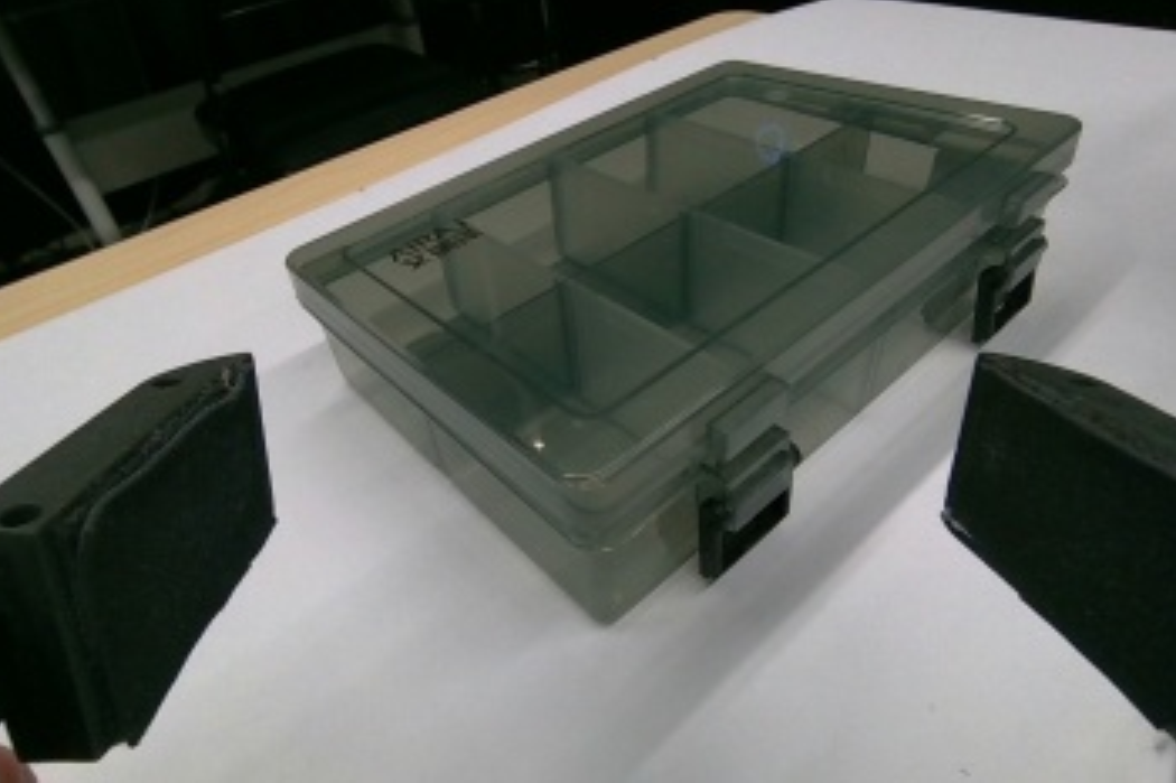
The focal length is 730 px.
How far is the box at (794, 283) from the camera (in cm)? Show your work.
True size ~ 20.5 cm
Edges: (419, 449), (1070, 162)
Size in the image = sqrt((1070 - 419)**2 + (449 - 162)**2) = 711 px
Depth = focal length * true size / size in the image = 730 * 20.5 / 711 = 21.0 cm
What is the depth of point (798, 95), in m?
0.271
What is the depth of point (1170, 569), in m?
0.065
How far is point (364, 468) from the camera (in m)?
0.207
